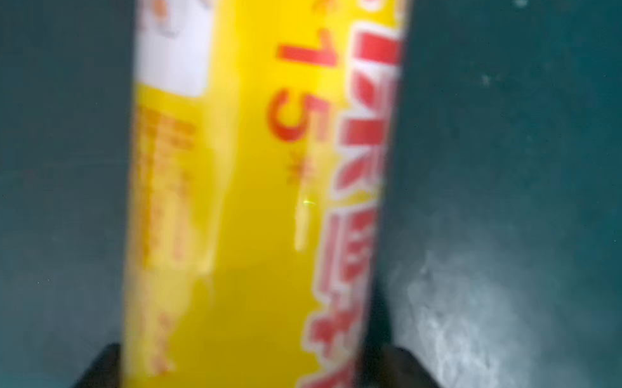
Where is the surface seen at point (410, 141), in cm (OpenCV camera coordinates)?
(2.0, -1.1, 9.1)

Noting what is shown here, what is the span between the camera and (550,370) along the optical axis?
108mm

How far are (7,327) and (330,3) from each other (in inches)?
3.86

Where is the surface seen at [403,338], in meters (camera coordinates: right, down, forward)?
(0.020, 0.029, 0.104)

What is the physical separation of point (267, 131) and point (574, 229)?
0.237ft

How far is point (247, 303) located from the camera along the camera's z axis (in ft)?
0.23

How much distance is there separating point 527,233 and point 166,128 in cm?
7.7

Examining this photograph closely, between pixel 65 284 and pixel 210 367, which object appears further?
pixel 65 284

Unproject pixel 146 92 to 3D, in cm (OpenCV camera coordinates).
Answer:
(-2.7, -1.6, 6.6)

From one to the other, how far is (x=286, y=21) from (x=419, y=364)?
7.2 cm

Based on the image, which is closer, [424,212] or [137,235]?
[137,235]

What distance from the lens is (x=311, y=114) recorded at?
6.4 centimetres

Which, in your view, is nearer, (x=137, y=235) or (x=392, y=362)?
(x=137, y=235)

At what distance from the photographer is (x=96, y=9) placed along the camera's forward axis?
0.08 m

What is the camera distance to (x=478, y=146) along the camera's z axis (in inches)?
3.63

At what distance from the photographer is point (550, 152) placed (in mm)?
94

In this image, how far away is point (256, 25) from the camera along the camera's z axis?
5.9 centimetres

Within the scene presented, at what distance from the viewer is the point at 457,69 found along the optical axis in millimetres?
87

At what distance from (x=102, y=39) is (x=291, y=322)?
62 millimetres

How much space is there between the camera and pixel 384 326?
0.336 ft

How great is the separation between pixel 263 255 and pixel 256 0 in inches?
1.42
